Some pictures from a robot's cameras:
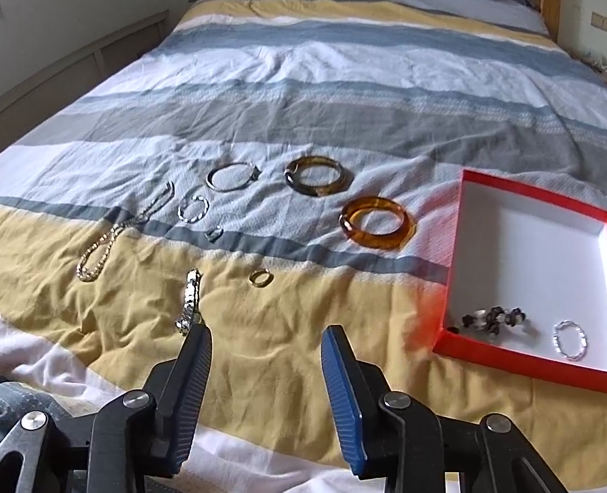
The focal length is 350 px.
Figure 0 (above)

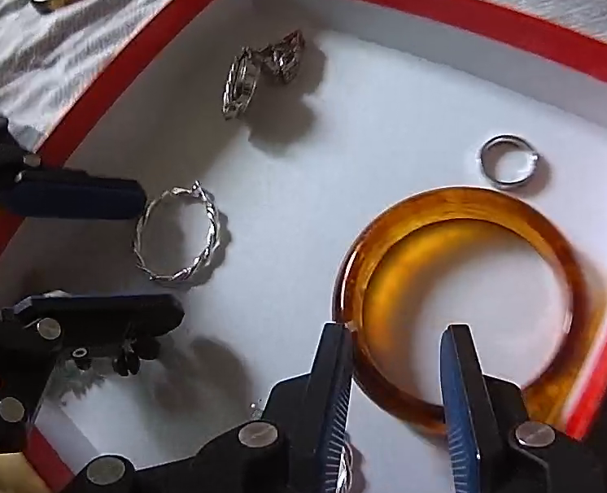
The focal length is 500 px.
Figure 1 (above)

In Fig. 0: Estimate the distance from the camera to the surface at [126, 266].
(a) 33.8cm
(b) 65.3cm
a
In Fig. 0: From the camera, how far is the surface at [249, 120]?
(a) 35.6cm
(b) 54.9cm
b
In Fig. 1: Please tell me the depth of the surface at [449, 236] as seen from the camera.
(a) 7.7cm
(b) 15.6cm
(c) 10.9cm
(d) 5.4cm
b
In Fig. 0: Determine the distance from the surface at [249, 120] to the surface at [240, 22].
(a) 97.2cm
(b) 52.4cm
a
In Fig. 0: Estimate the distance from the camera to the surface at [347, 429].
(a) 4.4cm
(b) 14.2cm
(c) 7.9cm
c
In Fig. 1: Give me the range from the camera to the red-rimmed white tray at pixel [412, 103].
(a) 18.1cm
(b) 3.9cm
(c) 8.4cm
a
